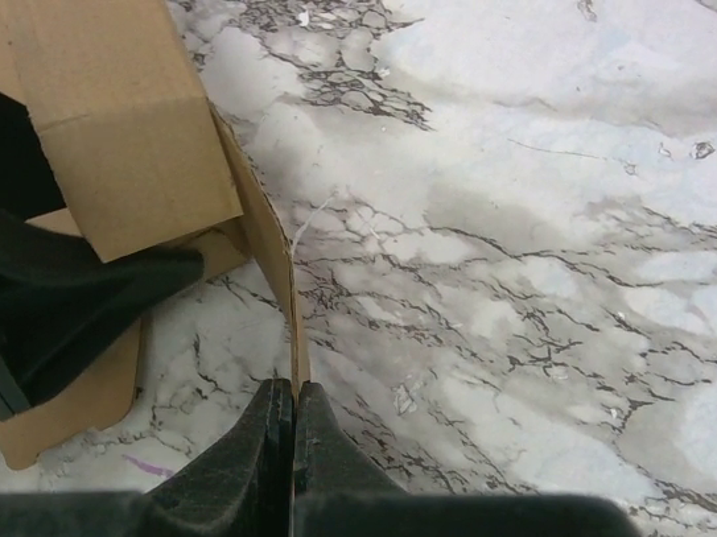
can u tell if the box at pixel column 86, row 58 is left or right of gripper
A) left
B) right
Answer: A) left
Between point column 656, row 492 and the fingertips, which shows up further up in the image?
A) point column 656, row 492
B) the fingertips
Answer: B) the fingertips
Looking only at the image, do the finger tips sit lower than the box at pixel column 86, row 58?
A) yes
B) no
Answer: A) yes
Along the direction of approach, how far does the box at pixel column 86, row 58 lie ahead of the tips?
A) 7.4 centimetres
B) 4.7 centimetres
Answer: A) 7.4 centimetres
